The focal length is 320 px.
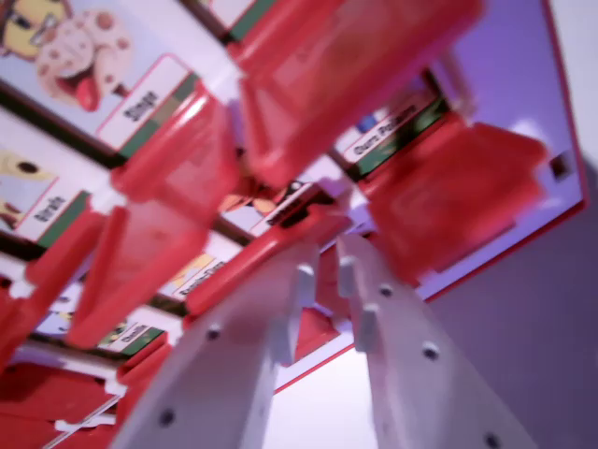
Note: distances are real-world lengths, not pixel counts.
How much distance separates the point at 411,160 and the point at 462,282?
0.191ft

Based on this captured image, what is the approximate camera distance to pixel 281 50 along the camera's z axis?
0.156 feet

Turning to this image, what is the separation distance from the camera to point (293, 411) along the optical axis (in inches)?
5.41

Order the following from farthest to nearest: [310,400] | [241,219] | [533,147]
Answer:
[310,400] > [241,219] > [533,147]

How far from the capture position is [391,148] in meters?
0.08

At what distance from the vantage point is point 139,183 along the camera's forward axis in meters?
0.06

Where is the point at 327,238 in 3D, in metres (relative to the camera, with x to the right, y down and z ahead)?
(0.007, 0.007, 0.080)

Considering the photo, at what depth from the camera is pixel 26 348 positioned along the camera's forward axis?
85mm

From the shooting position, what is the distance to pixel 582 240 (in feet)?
0.34

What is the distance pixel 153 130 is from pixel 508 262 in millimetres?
113

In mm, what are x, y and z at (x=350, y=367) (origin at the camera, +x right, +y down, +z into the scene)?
(20, 61, 128)

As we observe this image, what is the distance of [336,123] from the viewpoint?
3.4cm

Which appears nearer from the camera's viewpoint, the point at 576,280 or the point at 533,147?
the point at 533,147

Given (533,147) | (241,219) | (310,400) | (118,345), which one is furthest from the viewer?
(310,400)

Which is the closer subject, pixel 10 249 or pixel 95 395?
pixel 10 249

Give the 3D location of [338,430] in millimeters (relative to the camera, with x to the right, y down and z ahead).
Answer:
(16, 89, 132)

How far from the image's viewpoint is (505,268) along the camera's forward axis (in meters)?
0.11

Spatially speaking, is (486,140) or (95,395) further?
(95,395)

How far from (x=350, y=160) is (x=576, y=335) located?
99 mm

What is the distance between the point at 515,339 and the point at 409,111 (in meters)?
0.09

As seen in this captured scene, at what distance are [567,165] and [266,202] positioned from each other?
0.08 metres

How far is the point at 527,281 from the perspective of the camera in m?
0.11

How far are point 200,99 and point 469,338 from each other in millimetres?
116
